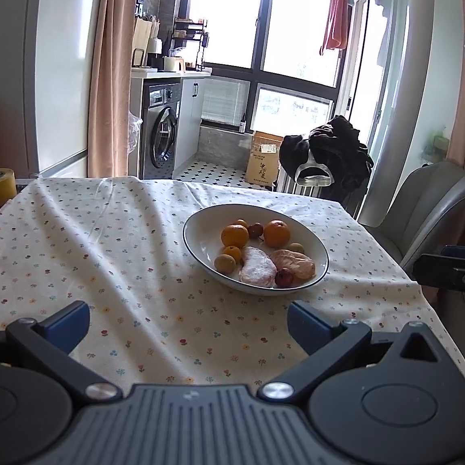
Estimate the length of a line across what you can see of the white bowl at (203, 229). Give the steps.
Real size ≈ 20.2 cm
Edge pixels: (183, 236), (328, 265)
Apparent size = √((328 − 183)² + (265 − 236)²) = 148 px
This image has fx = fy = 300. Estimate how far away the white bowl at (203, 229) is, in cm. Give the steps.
Depth = focal length × real size ÷ apparent size = 300 × 20.2 ÷ 148 = 40.9 cm
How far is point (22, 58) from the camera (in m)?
0.77
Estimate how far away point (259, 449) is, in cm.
4.2
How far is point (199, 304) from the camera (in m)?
0.34
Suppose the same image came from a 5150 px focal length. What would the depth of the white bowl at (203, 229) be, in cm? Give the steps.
Depth = focal length × real size ÷ apparent size = 5150 × 20.2 ÷ 148 = 702.9 cm
